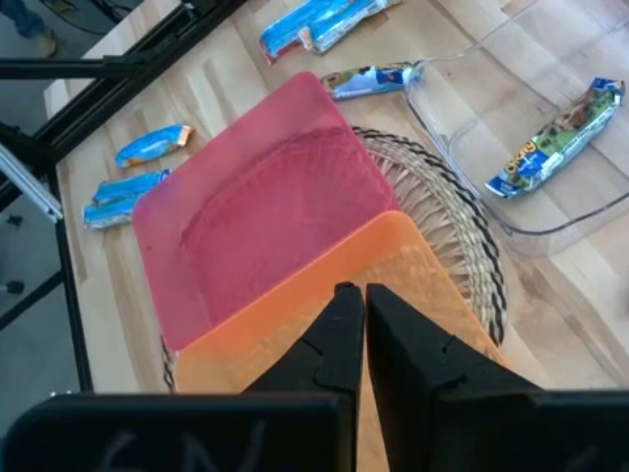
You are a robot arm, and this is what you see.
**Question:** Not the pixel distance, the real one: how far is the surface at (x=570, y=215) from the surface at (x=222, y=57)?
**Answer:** Approximately 48.9 centimeters.

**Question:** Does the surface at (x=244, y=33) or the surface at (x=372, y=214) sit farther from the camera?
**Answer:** The surface at (x=244, y=33).

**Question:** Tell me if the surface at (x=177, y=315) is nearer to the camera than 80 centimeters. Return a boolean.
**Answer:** True

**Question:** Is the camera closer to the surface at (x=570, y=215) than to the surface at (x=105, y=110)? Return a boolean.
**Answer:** True

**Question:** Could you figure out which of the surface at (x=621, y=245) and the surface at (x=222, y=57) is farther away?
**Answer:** The surface at (x=222, y=57).

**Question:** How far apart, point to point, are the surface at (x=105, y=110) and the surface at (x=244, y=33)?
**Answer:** Approximately 25.4 centimeters.

